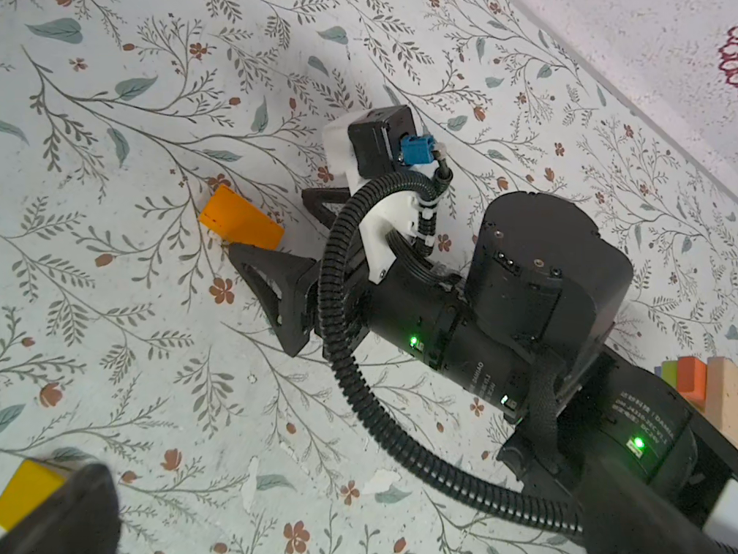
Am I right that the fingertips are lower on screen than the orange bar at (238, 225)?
yes
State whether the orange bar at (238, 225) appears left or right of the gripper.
left
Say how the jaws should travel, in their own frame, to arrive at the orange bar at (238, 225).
left 0.084 m, down 0.084 m and forward 0.258 m
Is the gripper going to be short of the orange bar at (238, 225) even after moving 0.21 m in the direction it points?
yes
